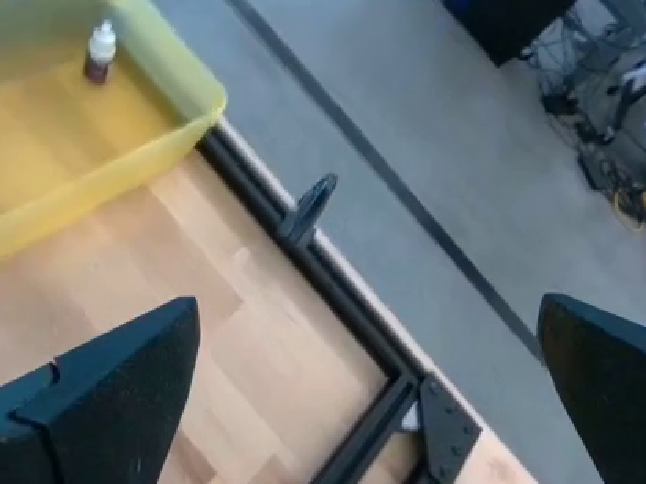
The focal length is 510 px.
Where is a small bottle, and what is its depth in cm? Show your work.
Pixel: (104, 36)
Opposite edges: (95, 82), (107, 20)
Apparent size = sqrt((107 - 95)^2 + (82 - 20)^2) = 63 px
True size: about 4.5 cm
Depth = focal length * true size / apparent size = 510 * 4.5 / 63 = 36.4 cm
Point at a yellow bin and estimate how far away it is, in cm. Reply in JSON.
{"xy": [10, 143], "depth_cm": 32.6}
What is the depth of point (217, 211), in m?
0.380
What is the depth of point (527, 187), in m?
2.114
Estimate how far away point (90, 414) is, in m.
0.067
